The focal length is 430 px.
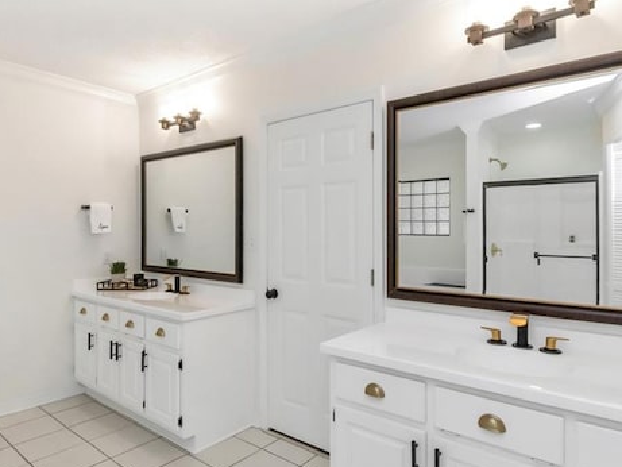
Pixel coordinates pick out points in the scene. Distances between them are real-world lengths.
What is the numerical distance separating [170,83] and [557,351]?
3257 millimetres

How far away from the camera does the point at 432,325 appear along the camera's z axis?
83.3 inches

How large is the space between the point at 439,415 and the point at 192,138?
271 cm

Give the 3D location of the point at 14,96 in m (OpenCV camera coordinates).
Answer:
(-2.17, -1.01, 3.14)

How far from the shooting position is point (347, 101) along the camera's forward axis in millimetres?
2407

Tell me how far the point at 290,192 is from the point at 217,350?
109 centimetres

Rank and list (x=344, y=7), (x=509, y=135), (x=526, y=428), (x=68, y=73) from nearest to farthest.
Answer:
(x=526, y=428) → (x=509, y=135) → (x=344, y=7) → (x=68, y=73)

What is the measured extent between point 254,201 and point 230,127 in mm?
607

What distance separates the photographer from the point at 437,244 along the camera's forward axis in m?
2.12

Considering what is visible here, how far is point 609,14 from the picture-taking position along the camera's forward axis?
1.63 meters

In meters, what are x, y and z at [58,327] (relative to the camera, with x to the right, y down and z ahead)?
(-1.98, 0.73, 3.42)

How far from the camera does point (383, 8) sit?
2.22 meters

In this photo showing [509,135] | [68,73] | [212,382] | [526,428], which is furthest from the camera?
[68,73]

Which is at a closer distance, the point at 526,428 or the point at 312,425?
the point at 526,428

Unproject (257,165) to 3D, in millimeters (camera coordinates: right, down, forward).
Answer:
(-365, -467, 2904)

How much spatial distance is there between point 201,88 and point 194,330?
1.85 meters

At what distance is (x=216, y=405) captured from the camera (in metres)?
2.69

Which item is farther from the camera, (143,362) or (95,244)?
(95,244)

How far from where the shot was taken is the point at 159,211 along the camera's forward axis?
3.66 metres

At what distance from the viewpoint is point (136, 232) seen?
3886 mm

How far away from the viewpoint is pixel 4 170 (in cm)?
312

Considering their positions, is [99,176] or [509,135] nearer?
[509,135]

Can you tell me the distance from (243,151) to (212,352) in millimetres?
1354
